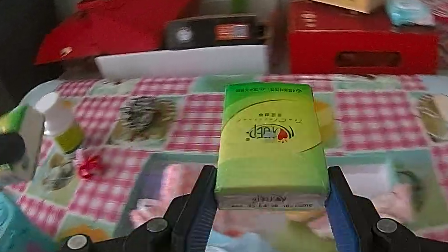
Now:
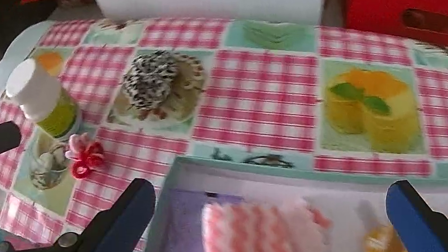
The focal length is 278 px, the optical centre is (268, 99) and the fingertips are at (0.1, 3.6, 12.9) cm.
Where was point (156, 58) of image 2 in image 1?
[142, 100]
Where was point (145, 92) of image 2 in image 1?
[134, 119]
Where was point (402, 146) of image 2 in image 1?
[320, 144]
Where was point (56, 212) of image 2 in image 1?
[61, 204]
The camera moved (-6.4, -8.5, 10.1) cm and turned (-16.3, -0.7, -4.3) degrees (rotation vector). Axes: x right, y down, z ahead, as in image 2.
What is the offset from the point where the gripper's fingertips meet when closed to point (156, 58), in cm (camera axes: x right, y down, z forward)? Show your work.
Same point in image 1: (142, 100)
Lens distortion: significant, but it mostly cancels in the depth
With the camera's turn undone = (142, 100) rotated by (16.3, 0.7, 4.3) degrees = (144, 9)
Disparity in y = 9 − 58 = -49 px
Pixels from centre = 9 − 99 = -90 px
Depth = (focal length × move down − pixels from centre × move ahead) / disparity = (278 × (-8.5) − (-90) × 10.1) / (-49) = (-2363 − (-909)) / (-49) = -1454 / (-49) = 29.7 cm
Right of the camera ≈ -12.8 cm
Down from the camera ≈ -4.6 cm
Offset = (right, down, depth) − fingertips = (-12.8, -4.6, 29.7) − (0.1, 3.6, 12.9) = (-12.9, -8.2, 16.8) cm
Between the fingers? no
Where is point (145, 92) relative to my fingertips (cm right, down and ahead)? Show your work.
Same point in image 1: (134, 119)
Lens distortion: significant, but it mostly cancels in the depth
With the camera's turn undone = (134, 119) rotated by (16.3, 0.7, 4.3) degrees = (137, 29)
Disparity in y = 29 − 92 = -63 px
Pixels from centre = 29 − 99 = -70 px
Depth = (focal length × move down − pixels from centre × move ahead) / disparity = (278 × (-8.5) − (-70) × 10.1) / (-63) = (-2363 − (-707)) / (-63) = -1656 / (-63) = 26.3 cm
Right of the camera ≈ -12.4 cm
Down from the camera ≈ -0.7 cm
Offset = (right, down, depth) − fingertips = (-12.4, -0.7, 26.3) − (0.1, 3.6, 12.9) = (-12.5, -4.3, 13.4) cm
Between the fingers? no
